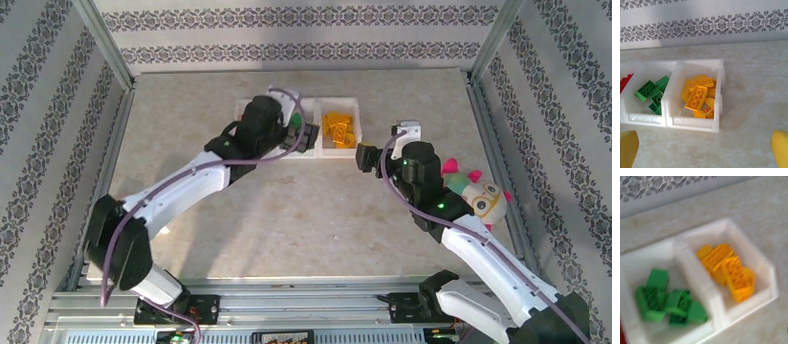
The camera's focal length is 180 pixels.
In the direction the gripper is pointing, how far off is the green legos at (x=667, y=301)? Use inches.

The approach depth from the fingertips to the green legos at (x=667, y=301) is about 6.4 inches.

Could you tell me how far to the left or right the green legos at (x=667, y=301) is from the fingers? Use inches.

The side-to-side move that centers the gripper on the green legos at (x=667, y=301) is 2.2 inches left.

